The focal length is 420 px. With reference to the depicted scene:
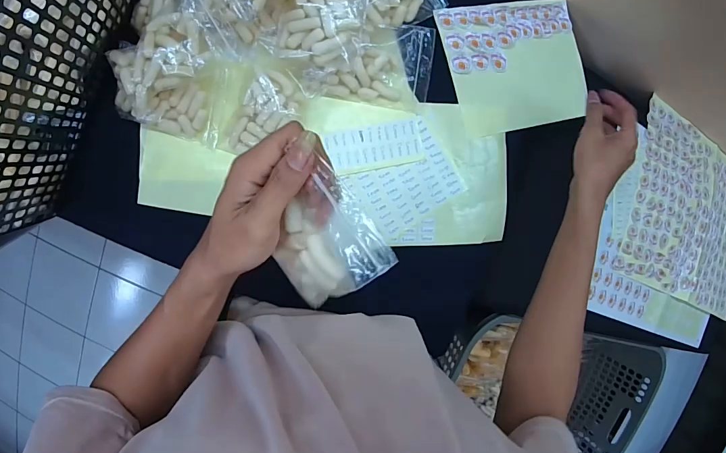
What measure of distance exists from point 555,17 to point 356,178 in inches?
14.29

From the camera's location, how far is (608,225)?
2.003 ft

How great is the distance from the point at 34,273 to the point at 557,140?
1755 mm

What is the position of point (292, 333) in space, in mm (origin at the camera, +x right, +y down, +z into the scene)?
(-59, 94, 352)

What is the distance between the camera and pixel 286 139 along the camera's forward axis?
253 millimetres

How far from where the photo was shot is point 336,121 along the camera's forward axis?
45.9 centimetres

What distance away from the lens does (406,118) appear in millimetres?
470

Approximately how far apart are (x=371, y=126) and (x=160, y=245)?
0.938 feet

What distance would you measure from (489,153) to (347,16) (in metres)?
0.23

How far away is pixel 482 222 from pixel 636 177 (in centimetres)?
36.4

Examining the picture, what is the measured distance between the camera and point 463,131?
482 mm

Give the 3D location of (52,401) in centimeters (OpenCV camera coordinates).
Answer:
(-25.4, 16.0, 25.9)

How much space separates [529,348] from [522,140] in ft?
0.87

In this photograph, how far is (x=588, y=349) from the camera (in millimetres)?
952

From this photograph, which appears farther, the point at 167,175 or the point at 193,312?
the point at 167,175

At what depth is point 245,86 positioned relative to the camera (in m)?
0.43

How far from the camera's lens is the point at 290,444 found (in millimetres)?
203

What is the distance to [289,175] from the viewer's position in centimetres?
25.1

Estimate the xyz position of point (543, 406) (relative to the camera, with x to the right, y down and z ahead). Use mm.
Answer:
(186, 181, 363)
